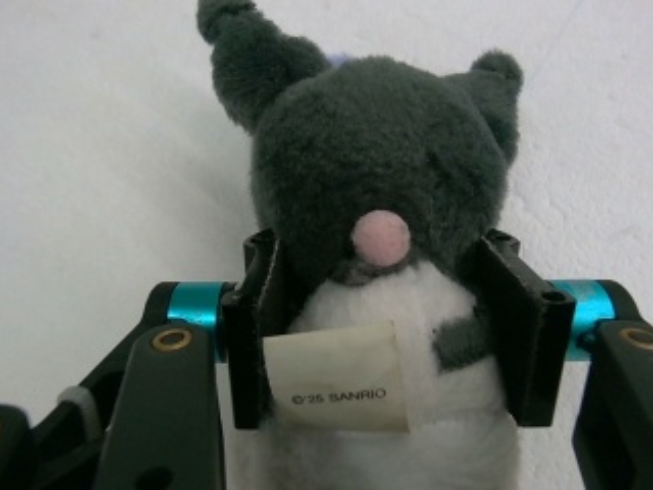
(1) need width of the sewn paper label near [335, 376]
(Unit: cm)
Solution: 2 cm.
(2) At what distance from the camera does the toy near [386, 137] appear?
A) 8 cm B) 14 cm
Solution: A
